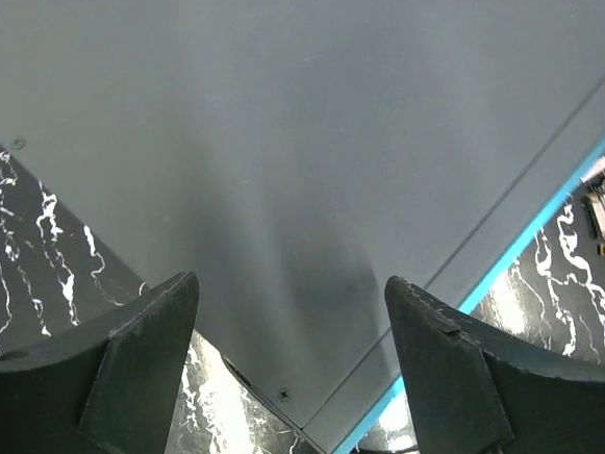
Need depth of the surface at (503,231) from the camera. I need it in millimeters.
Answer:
around 171 mm
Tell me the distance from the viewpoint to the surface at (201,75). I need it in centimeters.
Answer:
around 17.5 cm
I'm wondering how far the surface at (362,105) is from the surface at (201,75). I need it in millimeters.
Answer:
around 71 mm
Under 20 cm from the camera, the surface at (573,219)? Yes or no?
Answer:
no
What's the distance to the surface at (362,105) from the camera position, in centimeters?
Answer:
around 17.5 cm
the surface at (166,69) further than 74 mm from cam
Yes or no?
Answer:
yes
